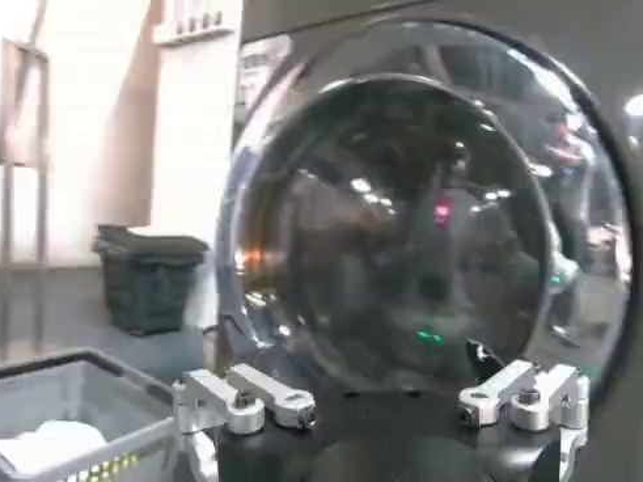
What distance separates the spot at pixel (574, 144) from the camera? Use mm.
405 mm.
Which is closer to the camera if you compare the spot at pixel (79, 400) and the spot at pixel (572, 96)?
The spot at pixel (572, 96).
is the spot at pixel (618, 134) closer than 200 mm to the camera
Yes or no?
No.
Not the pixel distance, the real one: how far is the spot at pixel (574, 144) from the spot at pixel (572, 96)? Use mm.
48 mm.
